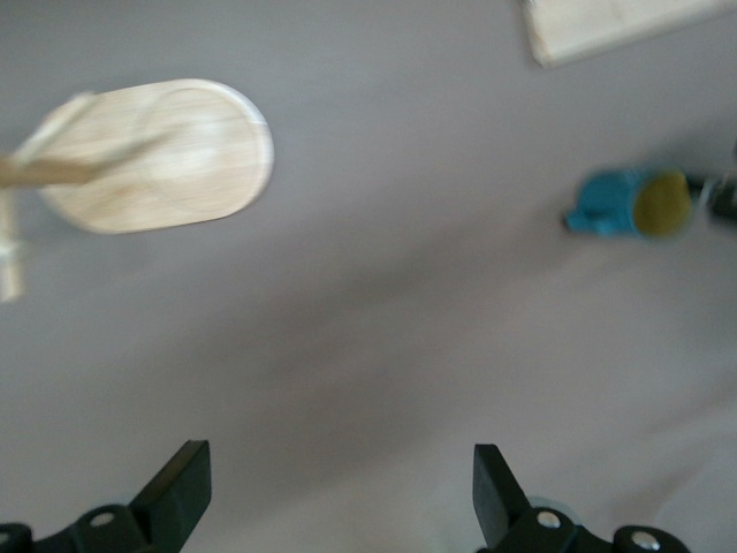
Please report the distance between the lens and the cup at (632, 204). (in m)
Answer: roughly 0.463 m
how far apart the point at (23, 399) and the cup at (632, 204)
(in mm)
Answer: roughly 678 mm
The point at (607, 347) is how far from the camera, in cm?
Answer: roughly 61.1 cm
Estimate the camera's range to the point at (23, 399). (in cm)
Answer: roughly 47.4 cm
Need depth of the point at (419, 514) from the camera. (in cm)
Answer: roughly 61.3 cm
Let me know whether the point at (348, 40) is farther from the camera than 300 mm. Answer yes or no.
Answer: yes
